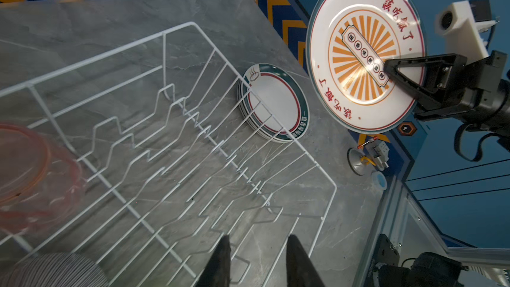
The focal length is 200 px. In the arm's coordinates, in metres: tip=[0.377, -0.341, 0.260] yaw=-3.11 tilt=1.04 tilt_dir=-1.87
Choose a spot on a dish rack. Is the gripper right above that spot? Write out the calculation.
Dish rack: at (190, 180)
Spot straight below the gripper: (171, 248)
Offset right in the image ≈ 0.011 m
Offset up in the image ≈ 0.092 m
Image right, in the arm's axes = (cos(yaw), sin(yaw)) = (cos(-3.11), sin(-3.11)) = (-1.000, -0.032)
Image up, in the arm's axes = (-sin(yaw), cos(yaw)) = (0.032, -1.000)
Move = offset right * image right + offset up * image up = 0.011 * (-1.000, -0.032) + 0.092 * (0.032, -1.000) = (-0.008, -0.092) m
Goal = tip + move = (0.377, -0.341) + (-0.008, -0.092) = (0.369, -0.433) m
Length of the move = sqrt((-0.008)^2 + (-0.092)^2) = 0.092 m
Lined up (within 0.02 m)? 0.092 >= 0.02, so no
